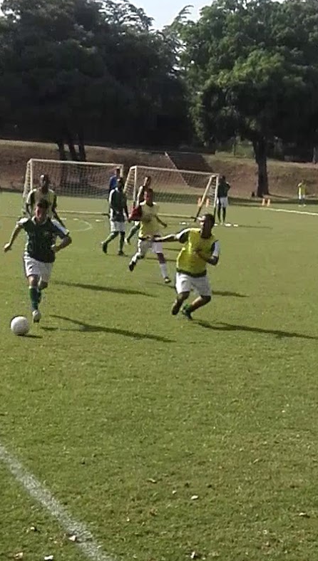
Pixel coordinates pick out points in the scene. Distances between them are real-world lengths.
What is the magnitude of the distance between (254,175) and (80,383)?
6599 centimetres

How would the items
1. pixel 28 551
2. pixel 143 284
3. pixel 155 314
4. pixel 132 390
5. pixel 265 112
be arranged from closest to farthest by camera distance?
pixel 28 551
pixel 132 390
pixel 155 314
pixel 143 284
pixel 265 112

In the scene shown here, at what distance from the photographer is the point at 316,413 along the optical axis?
10.4 metres

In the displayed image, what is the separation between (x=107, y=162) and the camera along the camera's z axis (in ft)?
249

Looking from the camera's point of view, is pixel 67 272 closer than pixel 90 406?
No

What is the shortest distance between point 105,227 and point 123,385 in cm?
2379

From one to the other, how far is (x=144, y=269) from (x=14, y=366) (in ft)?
35.4

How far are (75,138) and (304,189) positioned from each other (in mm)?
18677

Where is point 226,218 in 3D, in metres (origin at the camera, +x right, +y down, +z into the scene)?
(3.07, -2.75, 44.80)

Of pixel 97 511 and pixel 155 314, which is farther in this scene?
pixel 155 314

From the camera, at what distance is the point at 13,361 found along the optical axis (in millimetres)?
12306

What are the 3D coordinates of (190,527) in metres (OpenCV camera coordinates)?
(0.22, 1.82, 7.02)

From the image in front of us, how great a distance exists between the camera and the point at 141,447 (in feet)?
29.3

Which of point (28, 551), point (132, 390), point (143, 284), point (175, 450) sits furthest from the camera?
point (143, 284)

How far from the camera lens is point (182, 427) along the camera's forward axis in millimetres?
9636

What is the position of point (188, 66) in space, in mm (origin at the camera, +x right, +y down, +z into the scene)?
(2094, -14162, 68380)

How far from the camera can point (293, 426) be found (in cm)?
980

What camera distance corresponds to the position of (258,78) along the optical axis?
62.0 metres

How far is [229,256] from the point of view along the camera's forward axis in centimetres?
2645

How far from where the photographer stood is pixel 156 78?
78261mm

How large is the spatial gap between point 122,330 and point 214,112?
165ft

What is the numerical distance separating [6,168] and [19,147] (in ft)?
13.2

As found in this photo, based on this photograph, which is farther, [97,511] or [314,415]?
[314,415]
